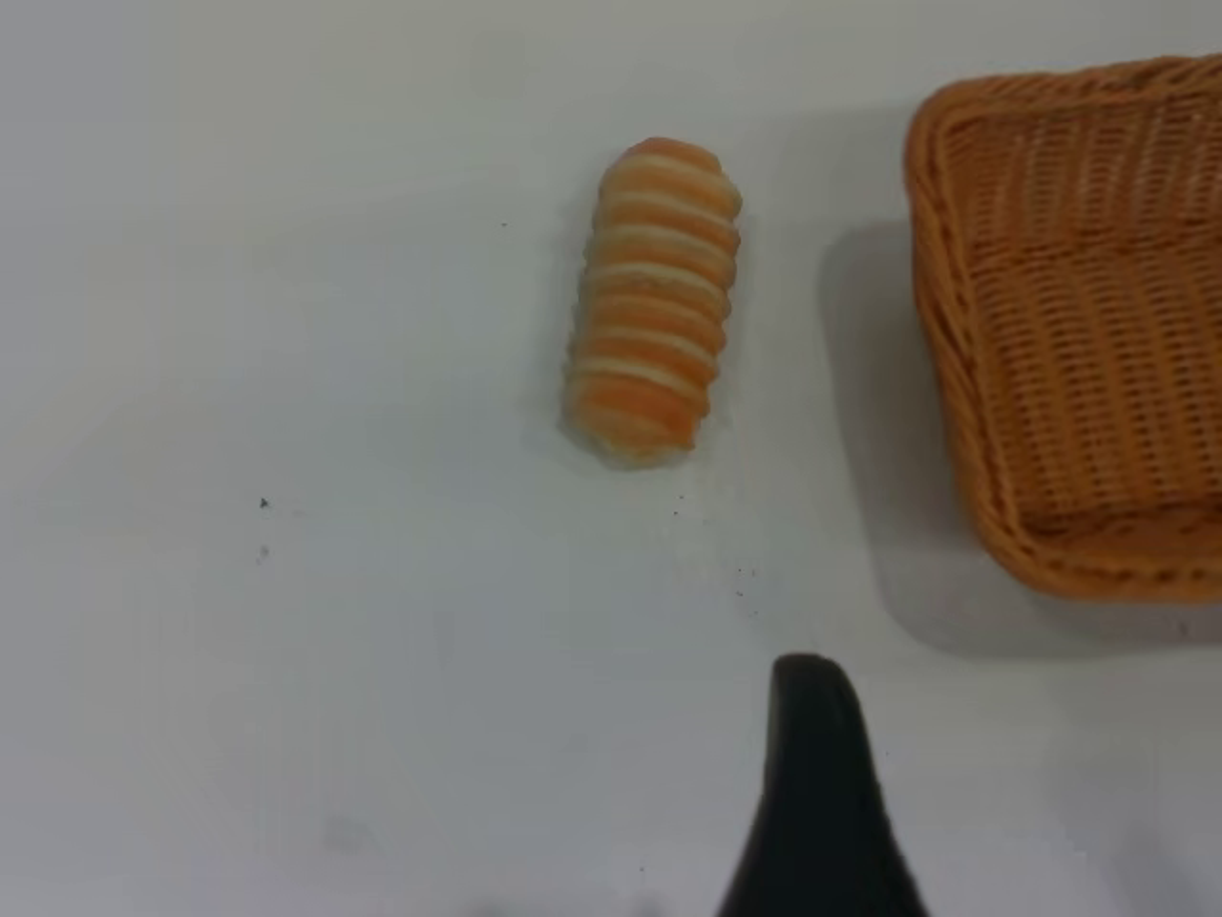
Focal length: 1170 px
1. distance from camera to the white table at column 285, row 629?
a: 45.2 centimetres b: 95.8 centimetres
a
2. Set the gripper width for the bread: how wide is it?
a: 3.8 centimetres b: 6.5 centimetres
b
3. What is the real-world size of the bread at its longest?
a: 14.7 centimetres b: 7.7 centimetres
a
